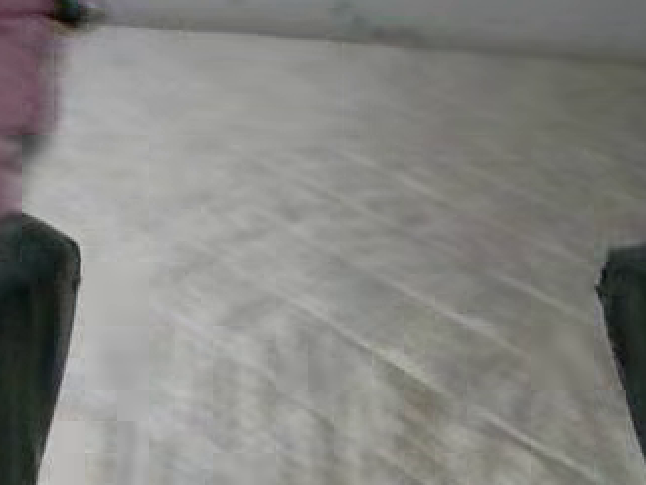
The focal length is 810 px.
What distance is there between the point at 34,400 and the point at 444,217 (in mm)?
825

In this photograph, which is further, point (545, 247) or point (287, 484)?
point (545, 247)

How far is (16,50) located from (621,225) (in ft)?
2.587

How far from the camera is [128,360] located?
645mm

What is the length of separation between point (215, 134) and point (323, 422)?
1.599 feet

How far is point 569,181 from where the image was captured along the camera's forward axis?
1006 millimetres

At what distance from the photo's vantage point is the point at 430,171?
0.981 m

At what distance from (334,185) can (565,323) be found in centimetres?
29.9

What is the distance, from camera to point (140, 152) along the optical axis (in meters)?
0.937

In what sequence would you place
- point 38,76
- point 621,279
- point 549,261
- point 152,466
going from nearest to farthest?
1. point 621,279
2. point 152,466
3. point 549,261
4. point 38,76

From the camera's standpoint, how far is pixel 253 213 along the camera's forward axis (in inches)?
33.61

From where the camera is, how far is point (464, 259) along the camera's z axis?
831mm

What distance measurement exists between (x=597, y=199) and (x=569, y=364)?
1.063 ft

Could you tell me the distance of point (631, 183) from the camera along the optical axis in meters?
1.022

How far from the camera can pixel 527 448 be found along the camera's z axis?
0.622m

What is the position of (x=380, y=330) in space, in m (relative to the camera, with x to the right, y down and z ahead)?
(0.050, 0.077, 0.718)

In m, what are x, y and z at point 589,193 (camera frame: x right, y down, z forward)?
(0.317, -0.059, 0.987)

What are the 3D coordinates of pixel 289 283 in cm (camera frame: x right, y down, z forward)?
(-3.3, 3.8, 76.0)

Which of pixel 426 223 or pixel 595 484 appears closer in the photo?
pixel 595 484

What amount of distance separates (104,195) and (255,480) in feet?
1.319

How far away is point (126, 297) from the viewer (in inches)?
28.06

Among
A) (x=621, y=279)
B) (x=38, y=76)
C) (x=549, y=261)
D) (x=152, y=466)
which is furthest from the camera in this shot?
(x=38, y=76)
